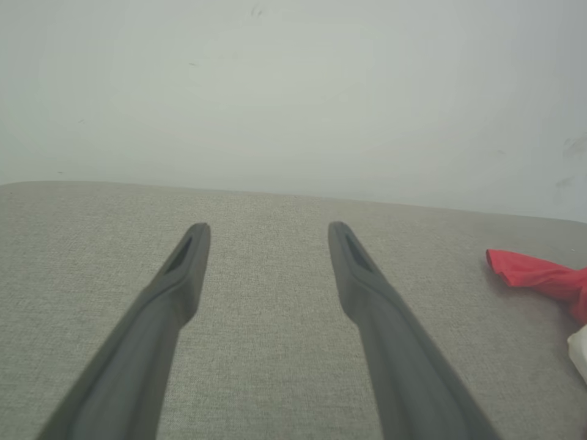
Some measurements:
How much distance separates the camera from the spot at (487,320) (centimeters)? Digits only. 28.1
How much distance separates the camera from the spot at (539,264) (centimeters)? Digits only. 32.2
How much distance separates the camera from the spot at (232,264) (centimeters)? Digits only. 29.7
